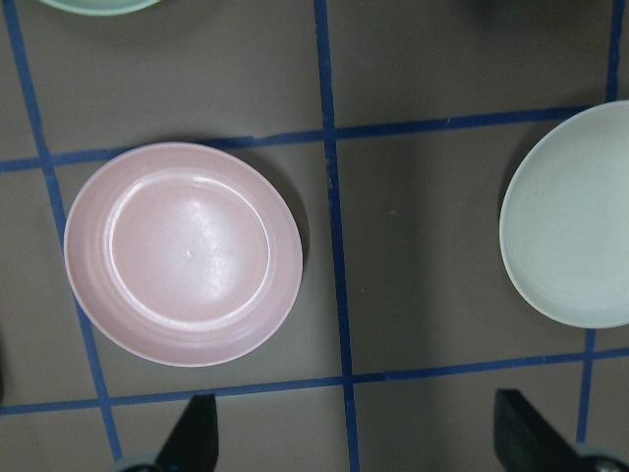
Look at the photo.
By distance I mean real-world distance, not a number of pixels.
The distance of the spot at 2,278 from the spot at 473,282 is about 43.0 cm.
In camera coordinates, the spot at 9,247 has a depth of 40.2 cm.
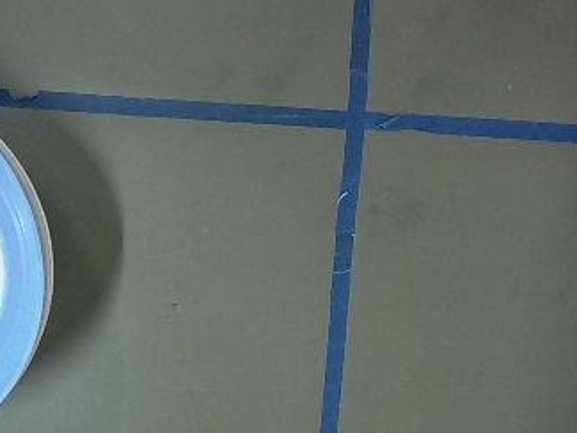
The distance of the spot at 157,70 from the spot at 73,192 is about 8.3 cm.
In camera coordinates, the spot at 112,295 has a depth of 46.7 cm.
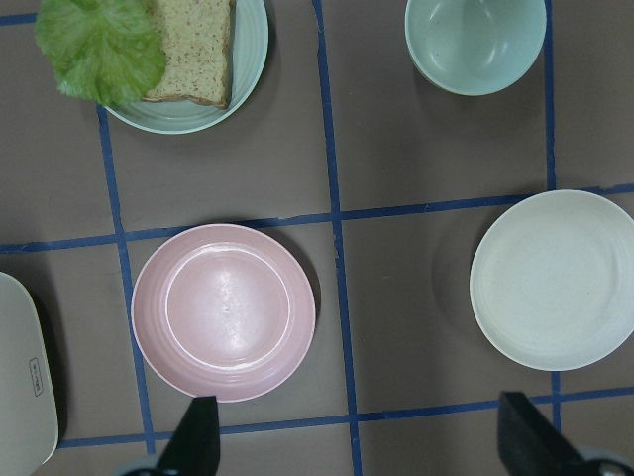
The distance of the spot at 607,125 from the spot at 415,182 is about 22.1 cm.
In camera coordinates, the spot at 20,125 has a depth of 49.6 cm.
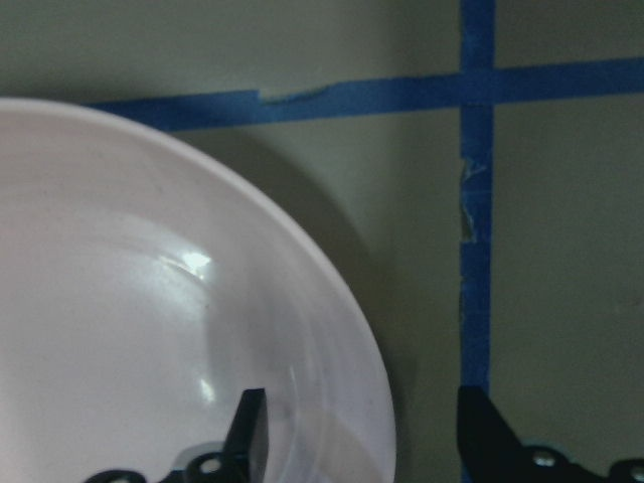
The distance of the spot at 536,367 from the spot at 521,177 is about 6.8 cm.
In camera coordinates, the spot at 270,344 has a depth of 16.0 cm.
